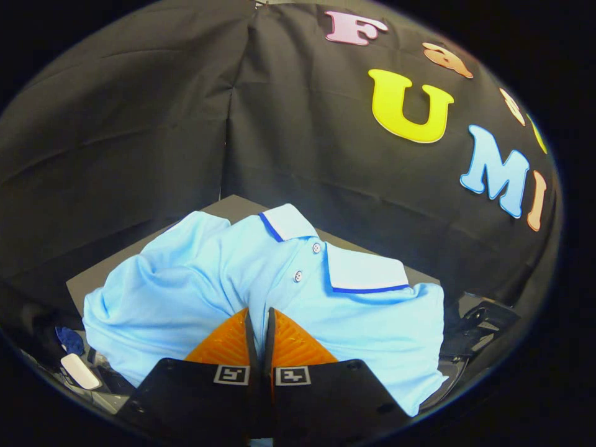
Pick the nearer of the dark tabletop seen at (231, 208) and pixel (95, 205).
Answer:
The dark tabletop seen at (231, 208)
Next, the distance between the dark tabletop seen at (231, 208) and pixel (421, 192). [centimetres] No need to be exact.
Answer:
64 centimetres
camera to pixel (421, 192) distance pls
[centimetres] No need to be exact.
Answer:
63 centimetres
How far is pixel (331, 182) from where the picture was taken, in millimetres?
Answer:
707 millimetres
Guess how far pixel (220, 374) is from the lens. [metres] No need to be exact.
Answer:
0.05 metres
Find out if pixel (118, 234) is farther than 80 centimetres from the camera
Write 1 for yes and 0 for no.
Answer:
0
